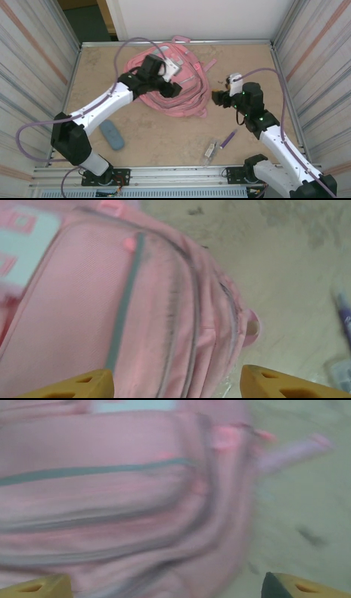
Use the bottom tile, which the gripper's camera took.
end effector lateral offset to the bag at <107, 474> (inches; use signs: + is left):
2.4
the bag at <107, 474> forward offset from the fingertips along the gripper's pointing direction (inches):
7.8
